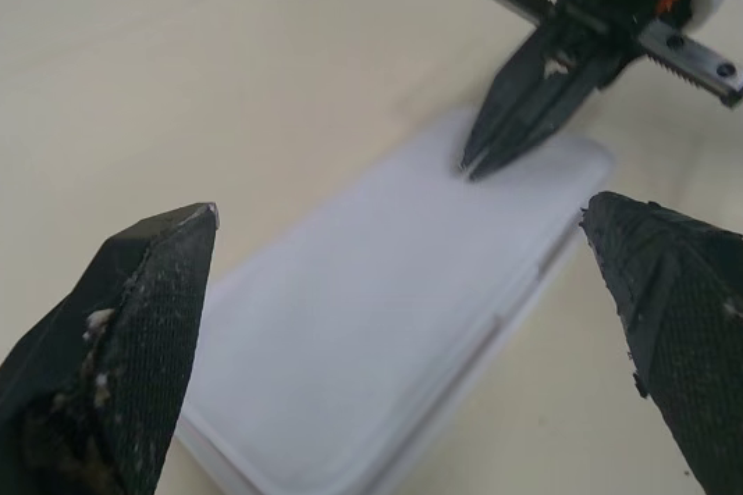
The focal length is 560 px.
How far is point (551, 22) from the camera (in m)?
0.23
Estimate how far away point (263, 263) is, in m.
0.22
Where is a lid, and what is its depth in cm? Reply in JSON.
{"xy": [352, 383], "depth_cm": 19.4}
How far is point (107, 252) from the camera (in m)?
0.07
